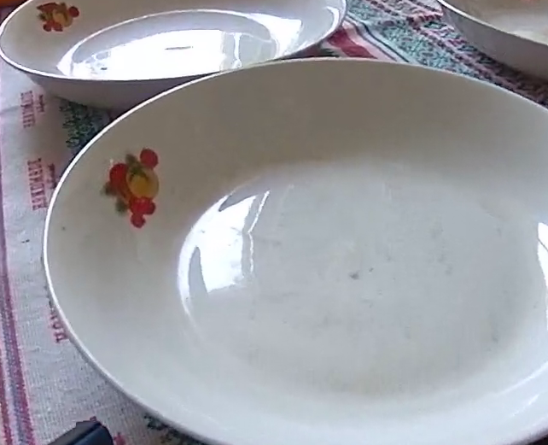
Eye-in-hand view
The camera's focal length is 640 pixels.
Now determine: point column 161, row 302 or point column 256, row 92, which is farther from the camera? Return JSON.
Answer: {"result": "point column 256, row 92"}
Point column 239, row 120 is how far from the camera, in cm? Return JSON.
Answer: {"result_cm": 24.0}
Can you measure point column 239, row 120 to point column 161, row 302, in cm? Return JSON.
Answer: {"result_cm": 8.7}
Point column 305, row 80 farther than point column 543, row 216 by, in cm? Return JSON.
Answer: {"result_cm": 4.7}
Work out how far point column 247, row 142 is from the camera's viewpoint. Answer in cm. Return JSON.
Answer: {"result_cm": 23.8}
